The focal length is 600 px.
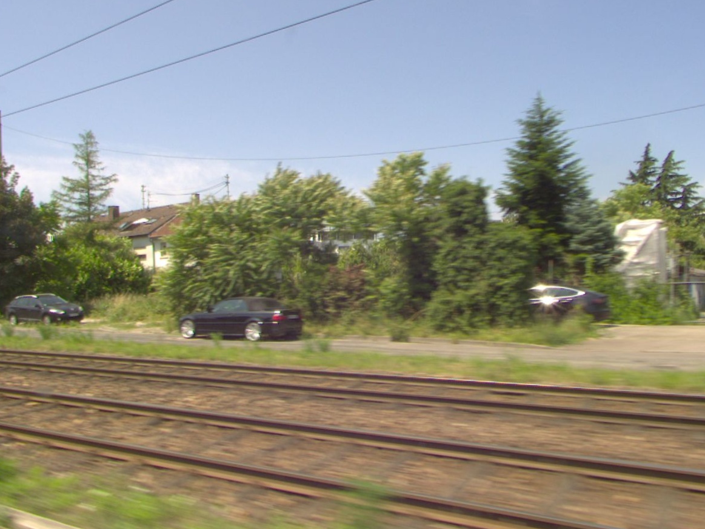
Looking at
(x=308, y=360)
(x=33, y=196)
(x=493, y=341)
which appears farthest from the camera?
(x=33, y=196)

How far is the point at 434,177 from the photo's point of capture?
20.7 meters

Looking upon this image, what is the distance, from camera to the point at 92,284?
43.5 m

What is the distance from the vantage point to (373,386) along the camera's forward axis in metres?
9.67

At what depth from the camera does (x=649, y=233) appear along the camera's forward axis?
2665 cm

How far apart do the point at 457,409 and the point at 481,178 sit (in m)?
11.6

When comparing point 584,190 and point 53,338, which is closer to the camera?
point 53,338

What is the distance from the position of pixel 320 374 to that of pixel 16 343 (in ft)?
37.6

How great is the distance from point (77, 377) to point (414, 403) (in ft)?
22.2

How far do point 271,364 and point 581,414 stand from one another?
681 centimetres

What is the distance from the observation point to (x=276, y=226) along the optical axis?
2189 cm

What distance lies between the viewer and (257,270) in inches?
871

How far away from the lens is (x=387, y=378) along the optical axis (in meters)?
9.75

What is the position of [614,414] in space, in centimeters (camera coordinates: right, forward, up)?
(295, 664, -161)

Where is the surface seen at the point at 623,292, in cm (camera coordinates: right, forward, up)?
(995, 2196, -98)

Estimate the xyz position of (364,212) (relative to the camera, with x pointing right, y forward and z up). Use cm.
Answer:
(40, 1973, 164)

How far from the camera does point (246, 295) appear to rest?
2160cm

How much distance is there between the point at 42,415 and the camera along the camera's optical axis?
26.0 ft

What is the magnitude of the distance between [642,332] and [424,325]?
258 inches

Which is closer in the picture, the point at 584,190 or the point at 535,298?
the point at 535,298

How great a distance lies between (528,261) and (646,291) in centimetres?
676

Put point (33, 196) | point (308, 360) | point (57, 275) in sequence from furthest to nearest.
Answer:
point (57, 275) > point (33, 196) > point (308, 360)

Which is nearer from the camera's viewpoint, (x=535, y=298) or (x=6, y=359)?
(x=6, y=359)
